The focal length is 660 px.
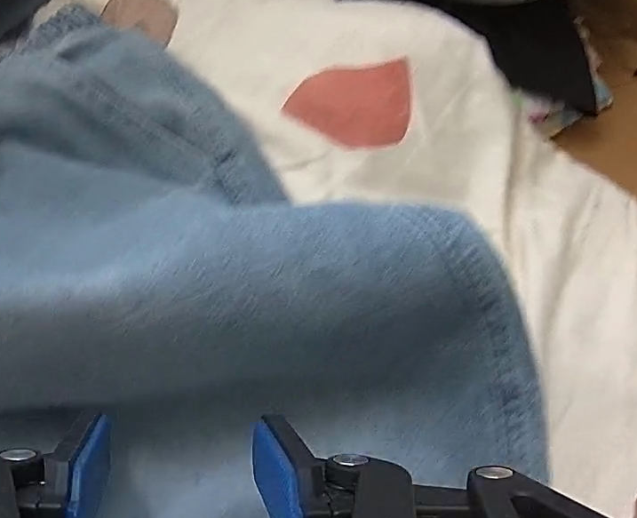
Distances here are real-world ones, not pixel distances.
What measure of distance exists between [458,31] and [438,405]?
248 mm

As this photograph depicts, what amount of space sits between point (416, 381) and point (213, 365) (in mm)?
83

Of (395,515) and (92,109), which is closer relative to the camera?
(395,515)

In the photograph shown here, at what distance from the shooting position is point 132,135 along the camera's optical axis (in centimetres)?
37.0

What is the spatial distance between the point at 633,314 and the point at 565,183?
0.10m

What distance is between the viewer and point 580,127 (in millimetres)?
474

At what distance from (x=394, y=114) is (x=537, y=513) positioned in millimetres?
320

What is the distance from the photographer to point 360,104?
15.08 inches

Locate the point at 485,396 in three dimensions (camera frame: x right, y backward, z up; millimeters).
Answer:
(69, -258, -55)

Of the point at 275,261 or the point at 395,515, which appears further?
the point at 275,261

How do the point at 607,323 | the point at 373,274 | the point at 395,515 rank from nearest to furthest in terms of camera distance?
the point at 395,515 → the point at 373,274 → the point at 607,323

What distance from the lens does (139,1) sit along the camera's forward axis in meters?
0.43

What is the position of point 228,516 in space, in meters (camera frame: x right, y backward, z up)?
(-0.035, -0.260, -0.108)

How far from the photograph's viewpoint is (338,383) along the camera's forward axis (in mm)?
266

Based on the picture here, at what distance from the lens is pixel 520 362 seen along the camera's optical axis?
10.11 inches

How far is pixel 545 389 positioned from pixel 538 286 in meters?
0.06

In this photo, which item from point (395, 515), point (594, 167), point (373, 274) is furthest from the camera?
point (594, 167)

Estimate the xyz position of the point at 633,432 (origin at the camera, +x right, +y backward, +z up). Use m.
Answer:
(0.166, -0.307, -0.087)

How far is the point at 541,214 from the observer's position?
384 millimetres

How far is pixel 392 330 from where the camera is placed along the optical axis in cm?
25.6

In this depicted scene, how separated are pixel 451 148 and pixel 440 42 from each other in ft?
0.23

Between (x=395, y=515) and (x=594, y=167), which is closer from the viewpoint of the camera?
(x=395, y=515)

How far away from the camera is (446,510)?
9.2 centimetres
